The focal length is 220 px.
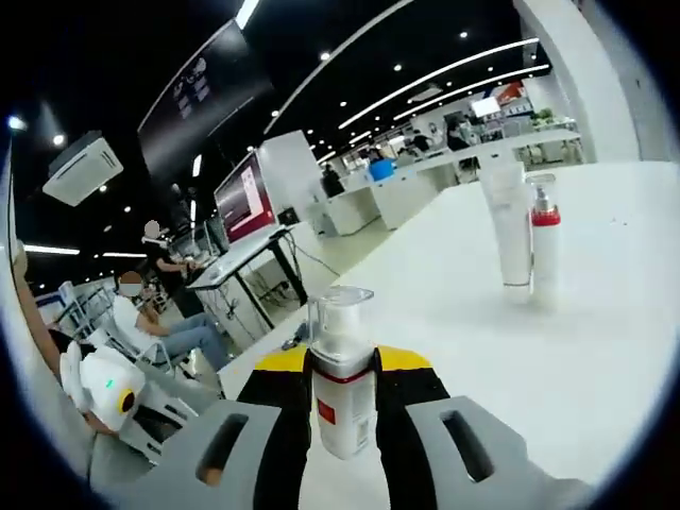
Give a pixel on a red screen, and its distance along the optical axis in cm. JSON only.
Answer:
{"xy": [247, 197], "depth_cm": 63.2}

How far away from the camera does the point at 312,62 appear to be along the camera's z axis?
2.335 m

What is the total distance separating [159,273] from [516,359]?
2.564 m

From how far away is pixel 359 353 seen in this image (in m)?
0.094

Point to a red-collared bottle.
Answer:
(544, 239)

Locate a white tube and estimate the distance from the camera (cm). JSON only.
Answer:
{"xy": [508, 223], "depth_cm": 20.4}

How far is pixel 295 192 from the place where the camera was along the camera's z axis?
4.507 meters

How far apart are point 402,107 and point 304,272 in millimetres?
5047

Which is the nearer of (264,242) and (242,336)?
(264,242)

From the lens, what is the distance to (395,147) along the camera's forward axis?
16.514 feet

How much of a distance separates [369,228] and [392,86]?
328.5cm

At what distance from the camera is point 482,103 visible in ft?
10.306

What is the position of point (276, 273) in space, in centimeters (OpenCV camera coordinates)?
(-64.3, 22.5, 216.4)

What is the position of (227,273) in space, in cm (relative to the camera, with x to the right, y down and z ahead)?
(-25.1, 5.0, 45.1)

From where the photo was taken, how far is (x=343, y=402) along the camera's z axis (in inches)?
3.66

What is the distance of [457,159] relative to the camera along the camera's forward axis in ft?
6.842

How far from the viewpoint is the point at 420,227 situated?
26.85 inches

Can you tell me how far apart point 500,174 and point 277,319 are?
7.210ft

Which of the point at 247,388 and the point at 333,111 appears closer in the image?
the point at 247,388

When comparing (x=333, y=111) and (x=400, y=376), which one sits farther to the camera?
(x=333, y=111)
